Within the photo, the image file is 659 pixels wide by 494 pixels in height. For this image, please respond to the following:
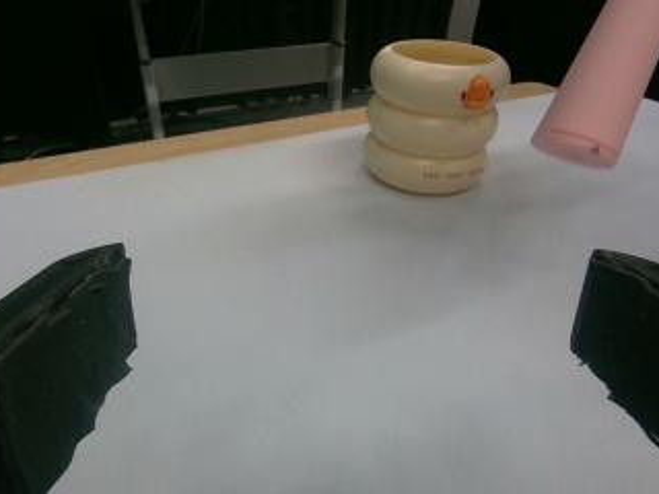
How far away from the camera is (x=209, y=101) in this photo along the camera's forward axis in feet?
6.84

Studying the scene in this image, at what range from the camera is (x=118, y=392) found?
0.646ft

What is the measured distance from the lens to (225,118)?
203.3 cm

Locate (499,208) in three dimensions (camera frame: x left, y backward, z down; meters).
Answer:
(-0.130, -0.347, -0.029)

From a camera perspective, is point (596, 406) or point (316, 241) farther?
point (316, 241)

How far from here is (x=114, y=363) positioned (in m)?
0.08

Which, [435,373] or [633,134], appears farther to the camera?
[633,134]

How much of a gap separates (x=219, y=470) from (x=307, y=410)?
0.04 meters

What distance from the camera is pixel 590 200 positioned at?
1.198 feet

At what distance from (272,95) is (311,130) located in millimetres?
1746

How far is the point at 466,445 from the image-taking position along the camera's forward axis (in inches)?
7.39

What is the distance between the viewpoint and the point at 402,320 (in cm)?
24.5

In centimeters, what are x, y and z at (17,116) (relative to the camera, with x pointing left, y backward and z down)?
(115.8, -159.1, -48.6)

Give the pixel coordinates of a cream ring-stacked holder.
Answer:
(433, 114)

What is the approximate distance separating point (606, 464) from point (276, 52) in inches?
69.71

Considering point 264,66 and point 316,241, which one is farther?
point 264,66

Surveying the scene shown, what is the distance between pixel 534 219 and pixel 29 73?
5.640ft

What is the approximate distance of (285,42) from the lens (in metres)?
1.91
